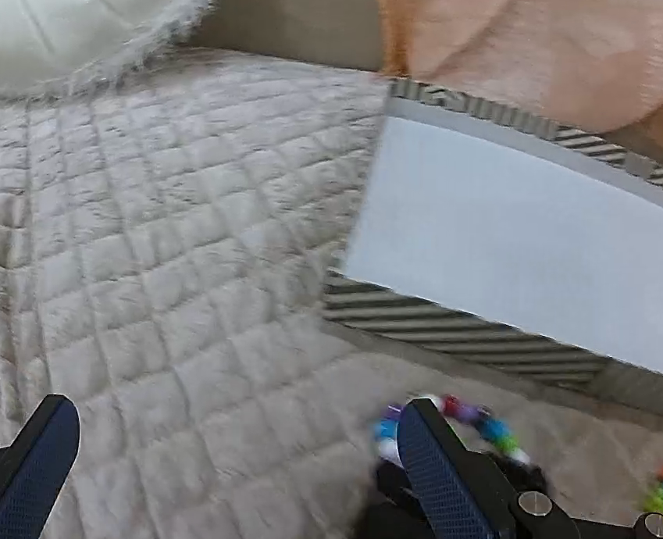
- Where along the depth axis is the surface at (x=421, y=285), counting from the camera?
- 271mm
- Estimate the true distance between the surface at (x=65, y=514) and the surface at (x=197, y=451).
- 66mm
- Which is the closer of the two, the surface at (x=126, y=140) or the surface at (x=197, y=451)?
- the surface at (x=197, y=451)
- For the surface at (x=65, y=514) and the surface at (x=83, y=28), which is farther from the camera?
- the surface at (x=83, y=28)
